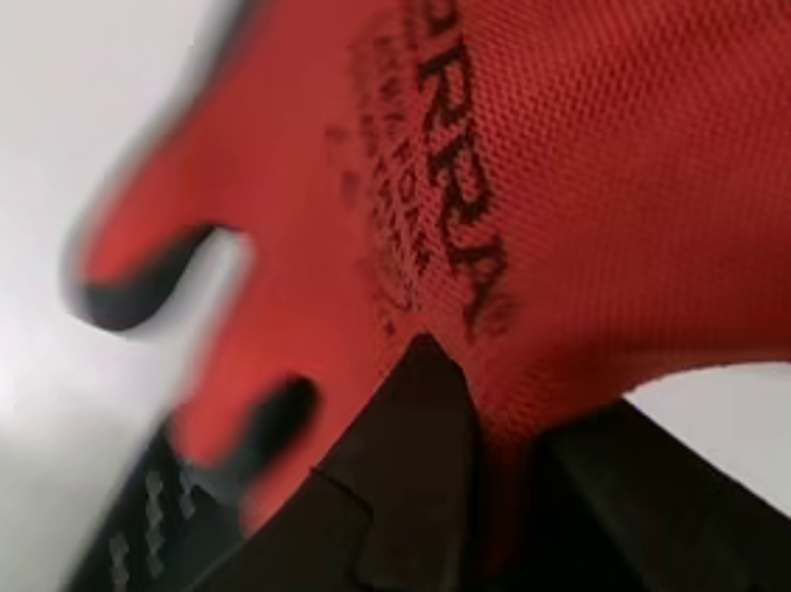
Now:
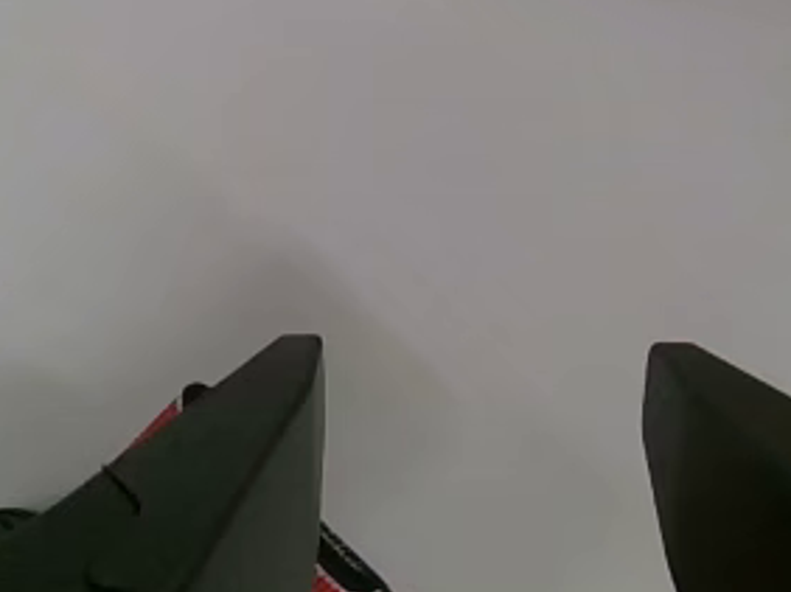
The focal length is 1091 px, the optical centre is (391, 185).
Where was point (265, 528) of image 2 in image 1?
on the gripper
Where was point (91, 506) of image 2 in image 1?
on the gripper
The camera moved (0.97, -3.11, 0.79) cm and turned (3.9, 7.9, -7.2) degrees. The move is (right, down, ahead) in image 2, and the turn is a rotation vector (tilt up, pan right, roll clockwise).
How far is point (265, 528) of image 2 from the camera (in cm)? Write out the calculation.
Same point in image 1: it moves with the camera, so can't triangulate
Depth by eye ~ 8.0 cm
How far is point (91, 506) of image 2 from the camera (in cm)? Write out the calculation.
Same point in image 1: it moves with the camera, so can't triangulate
Depth by eye ~ 6.8 cm
